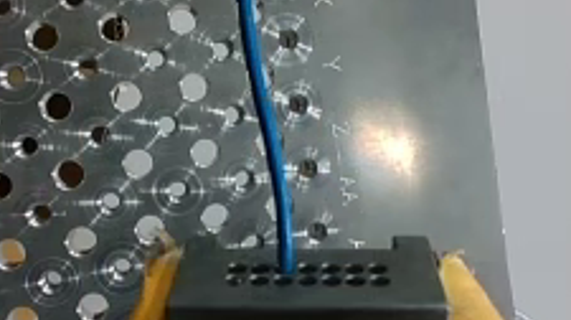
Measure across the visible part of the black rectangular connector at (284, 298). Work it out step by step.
True size ~ 3.8 cm
Edges: (168, 300), (442, 296)
Apparent size = sqrt((442 - 168)**2 + (300 - 296)**2) = 274 px
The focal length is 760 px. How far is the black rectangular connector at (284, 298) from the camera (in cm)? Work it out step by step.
Depth = focal length * true size / apparent size = 760 * 3.8 / 274 = 10.5 cm
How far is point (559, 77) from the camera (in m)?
0.26
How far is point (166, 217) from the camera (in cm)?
22.8
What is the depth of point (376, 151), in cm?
23.9
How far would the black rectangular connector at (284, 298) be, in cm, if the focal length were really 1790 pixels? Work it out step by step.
Depth = focal length * true size / apparent size = 1790 * 3.8 / 274 = 24.8 cm
